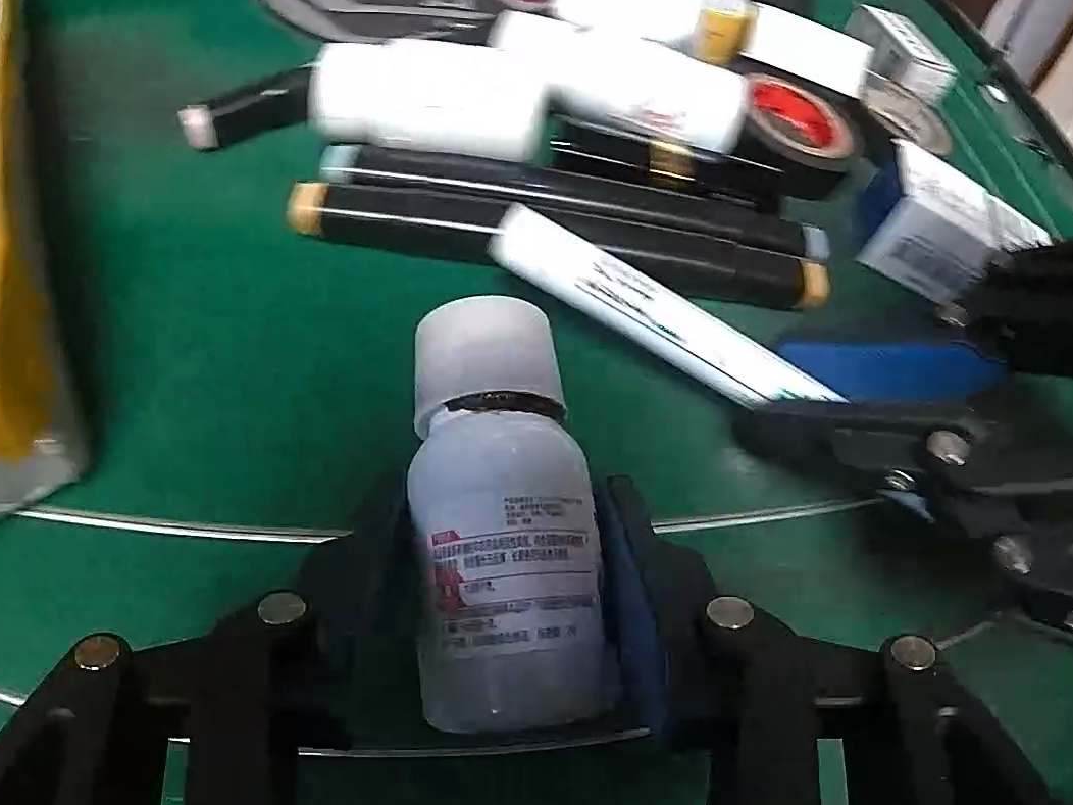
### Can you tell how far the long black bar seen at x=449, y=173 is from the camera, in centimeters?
It's 16 centimeters away.

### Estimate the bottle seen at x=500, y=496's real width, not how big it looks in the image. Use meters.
Around 0.03 meters, I'd say.

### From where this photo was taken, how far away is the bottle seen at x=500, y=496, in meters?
0.10 meters.

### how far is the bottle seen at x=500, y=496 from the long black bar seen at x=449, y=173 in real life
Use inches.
Roughly 4 inches in a straight line.

